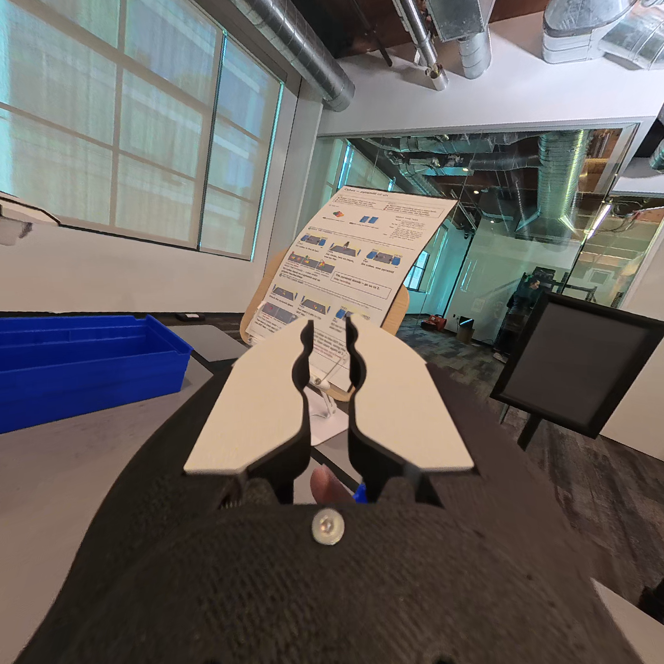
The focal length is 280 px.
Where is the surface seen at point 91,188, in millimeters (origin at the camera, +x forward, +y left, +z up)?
(2313, 1997, 1190)

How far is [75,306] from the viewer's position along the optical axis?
2.437m

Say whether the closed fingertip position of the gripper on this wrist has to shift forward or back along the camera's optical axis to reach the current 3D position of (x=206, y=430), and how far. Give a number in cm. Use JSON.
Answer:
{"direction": "back", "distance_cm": 7.3}

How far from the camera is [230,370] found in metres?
0.094

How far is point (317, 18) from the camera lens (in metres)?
2.864

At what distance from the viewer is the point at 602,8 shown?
1618 mm

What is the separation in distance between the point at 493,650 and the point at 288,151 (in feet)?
13.778

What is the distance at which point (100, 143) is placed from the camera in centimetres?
226.4

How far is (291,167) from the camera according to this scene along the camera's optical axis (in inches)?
137.45

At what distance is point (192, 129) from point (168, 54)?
0.523 meters

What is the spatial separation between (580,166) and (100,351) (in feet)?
16.381

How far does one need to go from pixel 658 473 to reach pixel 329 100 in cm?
483.1

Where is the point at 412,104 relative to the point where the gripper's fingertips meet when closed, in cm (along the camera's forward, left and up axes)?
(253.5, -77.8, 217.8)

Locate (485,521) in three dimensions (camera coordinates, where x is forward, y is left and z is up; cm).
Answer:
(5.4, -3.0, -3.7)

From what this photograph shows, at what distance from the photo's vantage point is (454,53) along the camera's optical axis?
2.423 m

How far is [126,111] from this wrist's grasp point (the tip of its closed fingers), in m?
3.312

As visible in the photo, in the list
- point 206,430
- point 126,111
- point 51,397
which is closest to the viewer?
point 206,430

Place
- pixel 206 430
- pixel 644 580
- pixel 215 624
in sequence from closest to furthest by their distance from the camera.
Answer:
pixel 215 624
pixel 206 430
pixel 644 580

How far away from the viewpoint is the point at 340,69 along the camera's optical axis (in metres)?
2.829

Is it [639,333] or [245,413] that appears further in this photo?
[639,333]

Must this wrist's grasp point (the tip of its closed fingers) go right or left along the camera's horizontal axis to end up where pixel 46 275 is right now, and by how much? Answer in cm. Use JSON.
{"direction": "left", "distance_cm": 228.5}

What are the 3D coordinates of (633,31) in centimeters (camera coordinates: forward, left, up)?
(168.6, -182.7, 181.6)

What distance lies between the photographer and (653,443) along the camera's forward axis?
110.65 inches

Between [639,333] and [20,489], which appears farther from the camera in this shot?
[639,333]

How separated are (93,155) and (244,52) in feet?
6.087

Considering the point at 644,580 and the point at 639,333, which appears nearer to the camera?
the point at 639,333

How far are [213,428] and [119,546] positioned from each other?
1.08 inches
